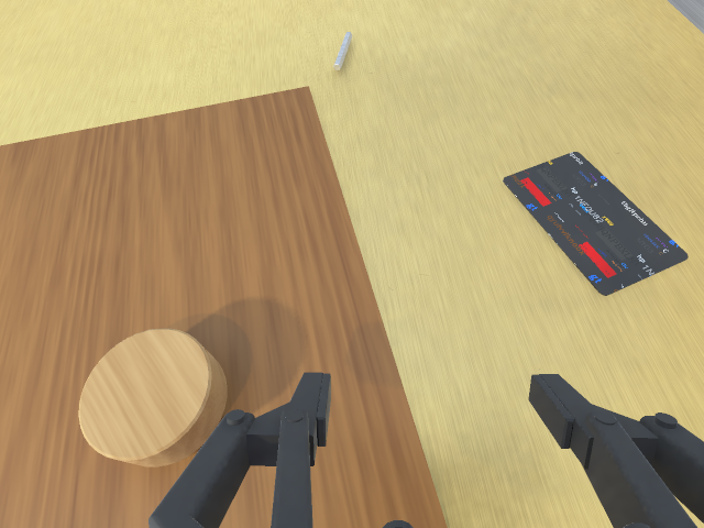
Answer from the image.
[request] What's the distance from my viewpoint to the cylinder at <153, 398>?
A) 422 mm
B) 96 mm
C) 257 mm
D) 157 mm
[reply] D
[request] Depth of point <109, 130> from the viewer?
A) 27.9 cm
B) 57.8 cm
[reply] A
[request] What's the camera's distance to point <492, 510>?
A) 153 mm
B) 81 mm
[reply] A
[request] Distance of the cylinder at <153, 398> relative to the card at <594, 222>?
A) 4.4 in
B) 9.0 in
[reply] B
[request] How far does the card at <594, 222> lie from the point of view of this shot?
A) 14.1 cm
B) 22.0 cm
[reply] B
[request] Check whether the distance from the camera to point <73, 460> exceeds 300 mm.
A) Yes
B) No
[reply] B
